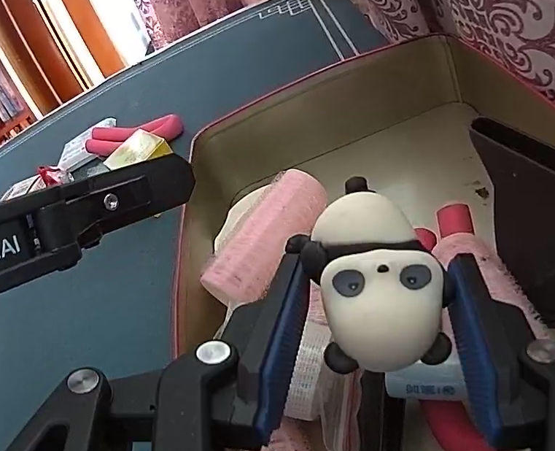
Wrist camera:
> Am I right that the spot at pixel (518, 366) is closer to the camera than the spot at pixel (330, 15), or not? (Y/N)
Y
> Do you think the black flared nozzle at (553, 224) or the spot at pixel (121, 258) is closer to the camera? Reply in plain English.
The black flared nozzle at (553, 224), by the look of it.
> Which of these is closer to the viewer: the spot at pixel (282, 381) or the smooth red foam tube at (458, 446)? Reply in plain English.
It's the spot at pixel (282, 381).
> Which sits in front relative to the camera, the spot at pixel (363, 410) or the spot at pixel (69, 81)? Reply in plain English.
Looks like the spot at pixel (363, 410).
> How far does the spot at pixel (203, 51) lie from the point of view of this shot? Reply in plain English.
I'd estimate 548 mm.
